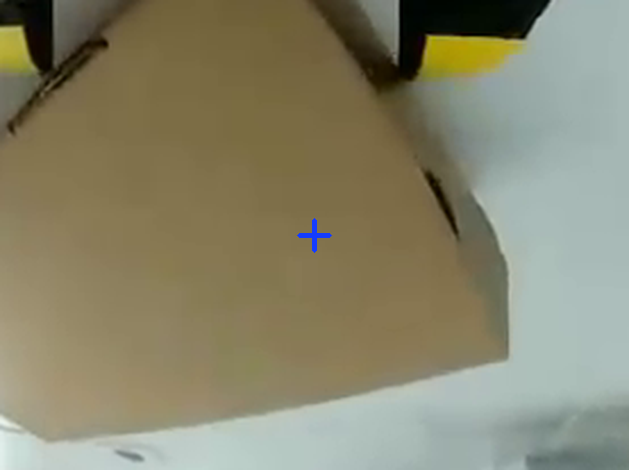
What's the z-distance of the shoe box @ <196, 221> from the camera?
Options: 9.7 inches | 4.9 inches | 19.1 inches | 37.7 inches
4.9 inches
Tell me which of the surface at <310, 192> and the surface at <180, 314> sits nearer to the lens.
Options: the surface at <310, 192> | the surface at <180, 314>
the surface at <310, 192>
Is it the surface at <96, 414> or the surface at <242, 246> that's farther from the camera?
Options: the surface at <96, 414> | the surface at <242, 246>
the surface at <96, 414>
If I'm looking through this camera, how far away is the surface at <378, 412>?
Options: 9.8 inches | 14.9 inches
14.9 inches
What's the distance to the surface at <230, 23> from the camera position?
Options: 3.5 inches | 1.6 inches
3.5 inches
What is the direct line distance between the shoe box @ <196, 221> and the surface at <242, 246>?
0.6 inches.
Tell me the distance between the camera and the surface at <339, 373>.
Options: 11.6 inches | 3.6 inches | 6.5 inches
6.5 inches
